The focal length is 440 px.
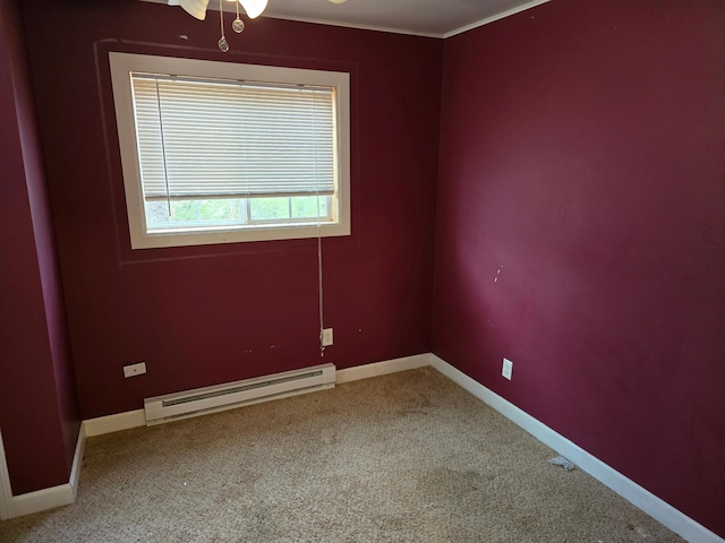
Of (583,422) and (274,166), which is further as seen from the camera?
(274,166)

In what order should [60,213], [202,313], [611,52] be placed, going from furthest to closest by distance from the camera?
[202,313] → [60,213] → [611,52]

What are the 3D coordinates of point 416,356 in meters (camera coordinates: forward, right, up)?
(3.45, 0.43, -0.68)

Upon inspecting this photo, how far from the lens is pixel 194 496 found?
2.09 m

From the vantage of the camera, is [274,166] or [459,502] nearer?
[459,502]

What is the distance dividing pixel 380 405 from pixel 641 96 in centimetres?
222

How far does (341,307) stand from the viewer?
3113 mm

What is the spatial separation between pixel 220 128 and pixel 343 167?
0.80 meters

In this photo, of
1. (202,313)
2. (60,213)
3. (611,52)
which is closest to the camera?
(611,52)

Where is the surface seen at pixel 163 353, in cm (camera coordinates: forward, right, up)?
(266, -121, -50)

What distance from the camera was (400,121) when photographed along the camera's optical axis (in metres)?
3.01

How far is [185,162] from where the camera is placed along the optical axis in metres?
2.52

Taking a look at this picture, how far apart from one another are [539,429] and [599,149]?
1567 mm

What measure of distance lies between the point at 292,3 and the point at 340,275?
1.65 m

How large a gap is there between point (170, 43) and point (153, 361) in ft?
5.97

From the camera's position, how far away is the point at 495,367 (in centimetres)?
285

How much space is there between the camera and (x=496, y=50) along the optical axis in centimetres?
257

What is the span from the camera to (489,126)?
269cm

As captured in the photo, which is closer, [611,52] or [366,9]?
[611,52]

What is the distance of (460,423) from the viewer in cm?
270

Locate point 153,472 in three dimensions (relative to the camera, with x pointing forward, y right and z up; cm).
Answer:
(226, -108, -104)

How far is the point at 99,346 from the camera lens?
2.51 metres

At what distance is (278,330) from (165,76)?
165 cm
